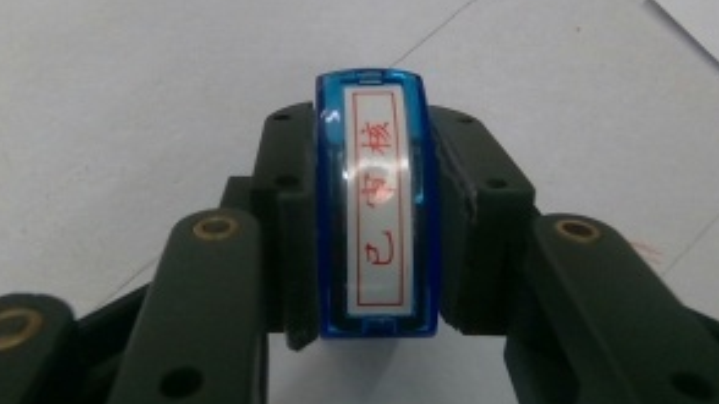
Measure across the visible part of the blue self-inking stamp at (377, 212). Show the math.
Real span ≈ 4.6 cm
Edge pixels: (377, 69), (377, 336)
Span in pixels = 336 − 69 = 267 px
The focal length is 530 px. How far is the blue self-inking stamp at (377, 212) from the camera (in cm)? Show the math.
Distance from the camera = focal length × real span / span in pixels = 530 × 4.6 / 267 = 9.1 cm
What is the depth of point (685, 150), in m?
0.147
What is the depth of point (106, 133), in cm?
14.5
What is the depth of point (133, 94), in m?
0.148
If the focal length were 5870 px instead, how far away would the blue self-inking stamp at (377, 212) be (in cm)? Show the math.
Distance from the camera = focal length × real span / span in pixels = 5870 × 4.6 / 267 = 101.1 cm
